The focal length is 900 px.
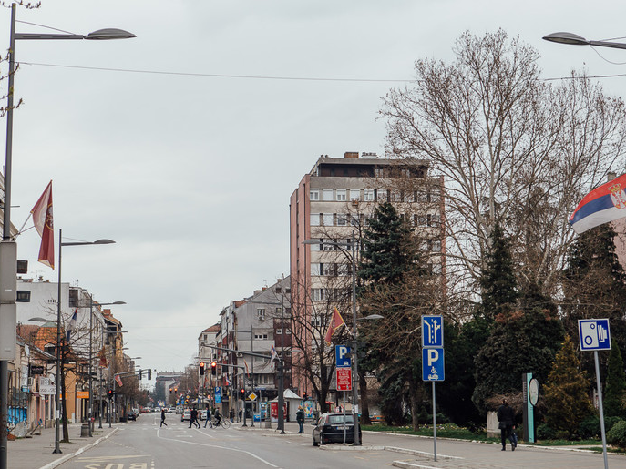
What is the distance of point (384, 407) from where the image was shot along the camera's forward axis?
60.3m

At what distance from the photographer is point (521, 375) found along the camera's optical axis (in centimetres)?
3952

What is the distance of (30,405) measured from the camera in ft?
240

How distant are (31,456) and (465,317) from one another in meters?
22.7

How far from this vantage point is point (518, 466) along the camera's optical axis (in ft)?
78.7

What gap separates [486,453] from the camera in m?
31.1

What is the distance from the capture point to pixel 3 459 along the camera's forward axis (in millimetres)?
17823

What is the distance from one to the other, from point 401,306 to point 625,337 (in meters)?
15.5

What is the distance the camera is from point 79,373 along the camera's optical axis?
181ft

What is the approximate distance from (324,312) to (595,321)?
6261cm

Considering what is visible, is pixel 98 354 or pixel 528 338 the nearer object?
pixel 528 338

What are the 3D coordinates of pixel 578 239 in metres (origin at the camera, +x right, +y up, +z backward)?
(13.03, -0.22, -44.27)

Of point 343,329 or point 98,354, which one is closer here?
point 343,329

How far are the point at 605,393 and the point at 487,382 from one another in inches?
202

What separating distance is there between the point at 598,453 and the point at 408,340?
776 inches

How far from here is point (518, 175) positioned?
44.0 meters

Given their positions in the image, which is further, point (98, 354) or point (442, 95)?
point (98, 354)

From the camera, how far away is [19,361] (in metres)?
62.4

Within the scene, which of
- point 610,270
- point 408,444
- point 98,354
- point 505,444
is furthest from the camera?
point 98,354

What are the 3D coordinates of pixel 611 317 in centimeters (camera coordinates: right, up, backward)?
(1642, -456, -4952)

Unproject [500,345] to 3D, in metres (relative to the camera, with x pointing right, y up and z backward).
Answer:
(8.37, -4.96, -40.14)

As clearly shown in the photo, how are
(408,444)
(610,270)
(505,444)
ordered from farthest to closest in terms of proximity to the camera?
(610,270) → (408,444) → (505,444)

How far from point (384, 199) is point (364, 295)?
9.40 metres
